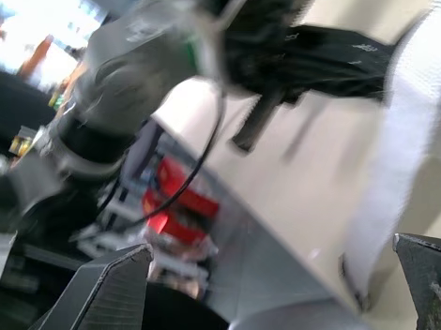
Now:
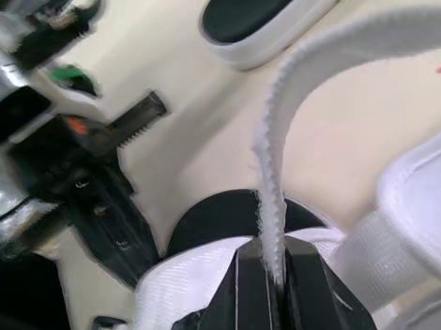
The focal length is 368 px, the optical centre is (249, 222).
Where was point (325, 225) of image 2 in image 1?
out of view
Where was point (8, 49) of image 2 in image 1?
out of view
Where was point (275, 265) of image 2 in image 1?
moved
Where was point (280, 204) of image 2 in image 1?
moved
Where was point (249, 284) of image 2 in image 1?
on the gripper
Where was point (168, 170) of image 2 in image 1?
hidden
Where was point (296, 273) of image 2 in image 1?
on the gripper
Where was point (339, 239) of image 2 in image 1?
out of view
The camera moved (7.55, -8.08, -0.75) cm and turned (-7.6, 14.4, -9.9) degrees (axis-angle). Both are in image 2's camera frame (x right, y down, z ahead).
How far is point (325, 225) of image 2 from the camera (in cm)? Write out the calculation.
In image 1: out of view, so can't triangulate
Estimated depth ~ 16.3 cm
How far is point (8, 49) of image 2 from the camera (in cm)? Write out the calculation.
In image 1: out of view, so can't triangulate
Estimated depth ~ 13.7 cm
